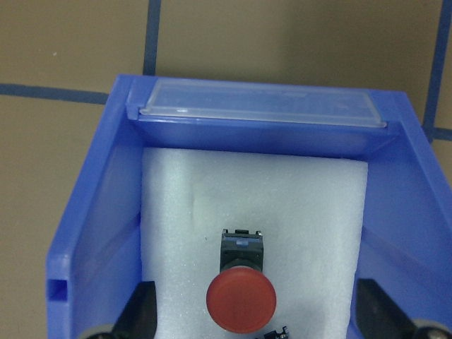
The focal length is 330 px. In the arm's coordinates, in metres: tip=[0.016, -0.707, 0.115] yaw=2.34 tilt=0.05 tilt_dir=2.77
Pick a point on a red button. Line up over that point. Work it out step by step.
Red button: at (241, 293)
Spot straight below the gripper: (249, 273)
Error right in the image: about -0.005 m
Error up in the image: about -0.011 m
Image right, in the arm's axes = (cos(yaw), sin(yaw)) = (cos(2.34), sin(2.34)) = (-0.696, 0.718)
Image up, in the arm's axes = (-sin(yaw), cos(yaw)) = (-0.718, -0.696)
Move = error right * image right + error up * image up = -0.005 * (-0.696, 0.718) + (-0.011) * (-0.718, -0.696) = (0.011, 0.004) m
Target = tip + move = (0.016, -0.707) + (0.011, 0.004) = (0.027, -0.703) m
Length of the move = sqrt(0.011^2 + 0.004^2) = 0.012 m
Already lined up (within 0.02 m)? 0.012 < 0.02, so yes
